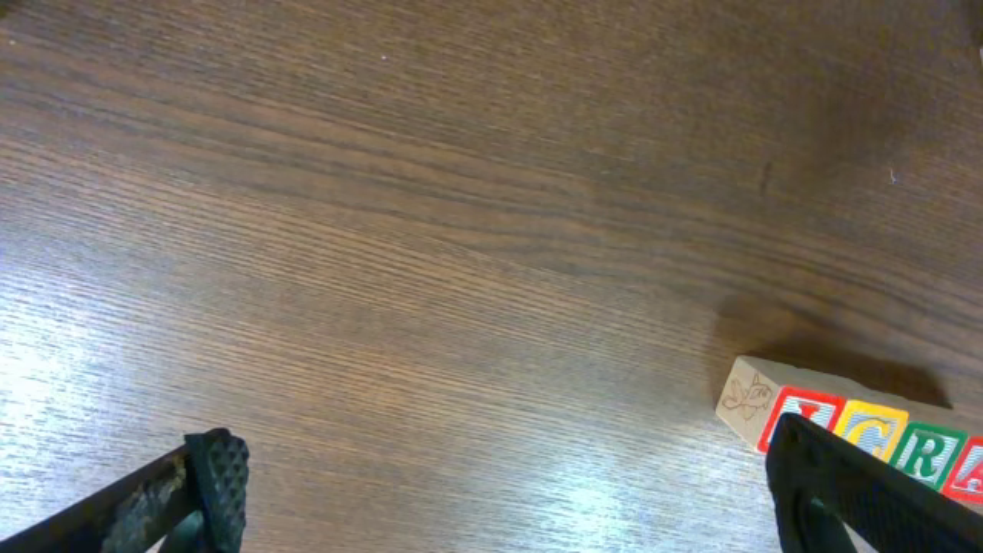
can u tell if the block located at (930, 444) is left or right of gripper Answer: right
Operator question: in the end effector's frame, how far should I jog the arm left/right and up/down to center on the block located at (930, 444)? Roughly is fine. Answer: 18 cm to the right, then 8 cm down
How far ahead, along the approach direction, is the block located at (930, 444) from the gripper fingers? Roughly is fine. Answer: 8 cm
